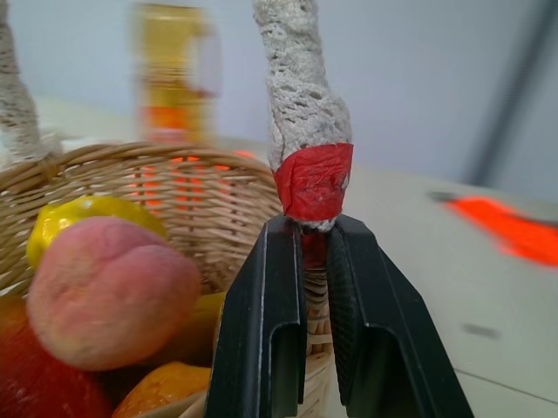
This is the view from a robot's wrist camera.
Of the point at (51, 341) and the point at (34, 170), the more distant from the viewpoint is the point at (34, 170).
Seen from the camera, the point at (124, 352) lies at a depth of 5 inches.
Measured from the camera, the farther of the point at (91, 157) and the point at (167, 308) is the point at (91, 157).
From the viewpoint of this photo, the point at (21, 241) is 8 inches away.
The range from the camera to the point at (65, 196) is 8 inches.
